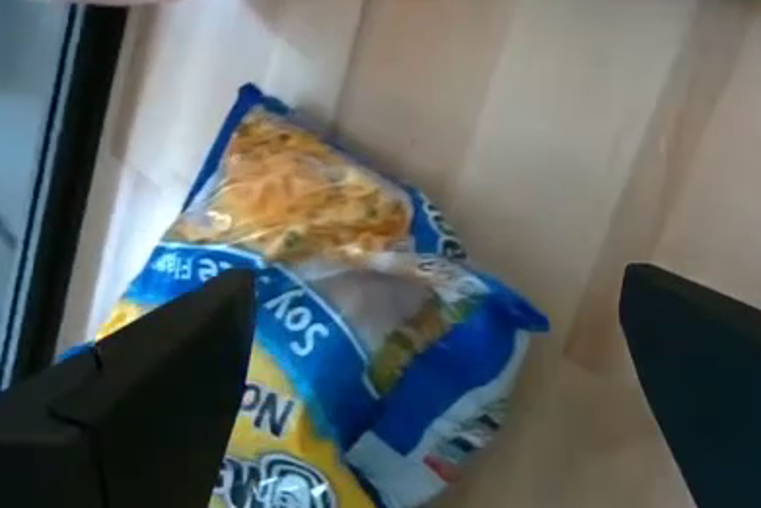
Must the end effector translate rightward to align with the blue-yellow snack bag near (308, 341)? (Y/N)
N
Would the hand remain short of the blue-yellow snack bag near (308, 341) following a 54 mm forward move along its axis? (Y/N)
N
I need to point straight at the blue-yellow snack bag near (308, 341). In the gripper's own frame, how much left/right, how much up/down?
left 27 mm and down 31 mm
